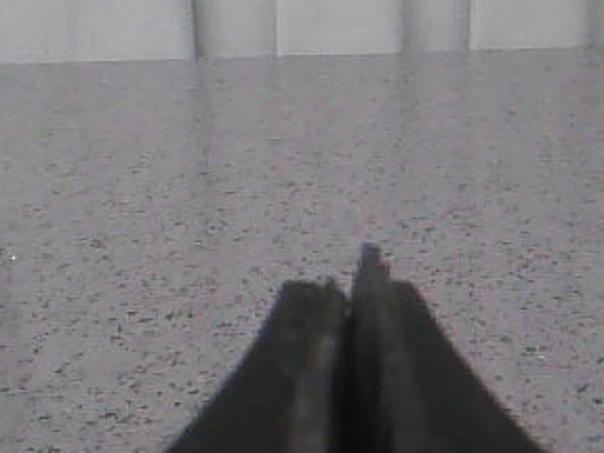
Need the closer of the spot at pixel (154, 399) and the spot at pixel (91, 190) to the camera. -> The spot at pixel (154, 399)
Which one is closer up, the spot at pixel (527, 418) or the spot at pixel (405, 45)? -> The spot at pixel (527, 418)
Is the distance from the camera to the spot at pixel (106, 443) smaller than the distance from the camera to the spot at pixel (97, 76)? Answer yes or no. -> Yes
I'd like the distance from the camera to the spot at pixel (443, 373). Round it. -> Roughly 10 cm
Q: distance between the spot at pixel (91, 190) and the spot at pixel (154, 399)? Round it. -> Roughly 19 cm
